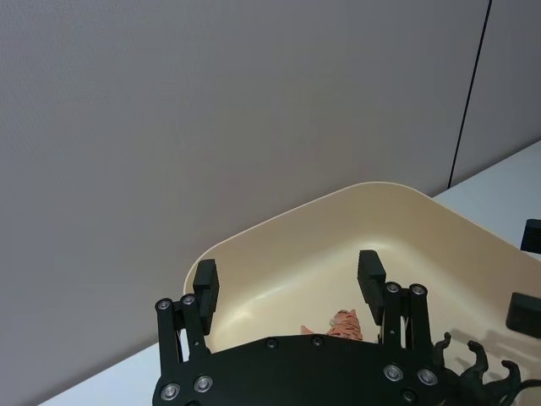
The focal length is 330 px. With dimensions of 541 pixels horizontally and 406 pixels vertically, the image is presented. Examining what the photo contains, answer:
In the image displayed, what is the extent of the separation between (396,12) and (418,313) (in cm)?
23.3

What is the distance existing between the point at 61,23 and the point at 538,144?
67.7cm

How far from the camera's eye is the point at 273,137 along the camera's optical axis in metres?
0.26

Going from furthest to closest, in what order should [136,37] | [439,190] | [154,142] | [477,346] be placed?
[439,190] > [477,346] > [154,142] > [136,37]

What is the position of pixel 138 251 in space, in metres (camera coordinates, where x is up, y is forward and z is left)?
(-0.036, 0.251, 0.099)

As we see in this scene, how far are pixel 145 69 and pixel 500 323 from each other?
1.127 feet

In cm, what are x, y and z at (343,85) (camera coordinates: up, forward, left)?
(9.7, 26.9, -6.0)

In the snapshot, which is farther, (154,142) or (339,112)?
(339,112)

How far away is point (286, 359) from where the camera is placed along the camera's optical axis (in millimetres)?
103

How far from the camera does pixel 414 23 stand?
273 mm

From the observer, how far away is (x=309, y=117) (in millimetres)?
270

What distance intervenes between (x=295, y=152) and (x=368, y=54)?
0.10m

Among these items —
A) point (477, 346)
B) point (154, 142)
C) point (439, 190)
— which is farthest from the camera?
point (439, 190)

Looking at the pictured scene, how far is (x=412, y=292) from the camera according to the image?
14.4 cm

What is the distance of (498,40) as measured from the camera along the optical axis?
0.35m

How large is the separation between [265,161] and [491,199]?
1.110ft

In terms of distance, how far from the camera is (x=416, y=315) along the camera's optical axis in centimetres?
13.6

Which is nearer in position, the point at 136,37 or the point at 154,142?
the point at 136,37

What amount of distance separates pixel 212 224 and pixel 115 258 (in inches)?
3.06

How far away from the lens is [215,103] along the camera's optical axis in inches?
8.63

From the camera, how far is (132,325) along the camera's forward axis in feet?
0.94

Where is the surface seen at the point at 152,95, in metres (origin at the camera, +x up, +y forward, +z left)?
(0.064, 0.195, 0.069)
